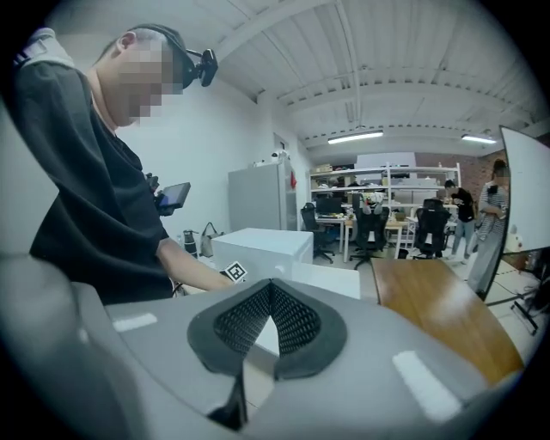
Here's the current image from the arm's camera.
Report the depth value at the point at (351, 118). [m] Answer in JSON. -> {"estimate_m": 2.10}
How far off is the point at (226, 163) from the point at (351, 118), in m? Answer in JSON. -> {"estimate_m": 2.72}
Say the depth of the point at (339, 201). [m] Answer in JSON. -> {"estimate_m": 2.75}
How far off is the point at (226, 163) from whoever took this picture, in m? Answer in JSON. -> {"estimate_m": 1.28}
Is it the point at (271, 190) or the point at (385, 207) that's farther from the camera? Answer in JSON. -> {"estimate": "point at (385, 207)"}
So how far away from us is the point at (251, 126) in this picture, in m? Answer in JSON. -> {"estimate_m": 1.56}
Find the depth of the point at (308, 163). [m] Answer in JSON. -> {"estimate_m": 3.46}
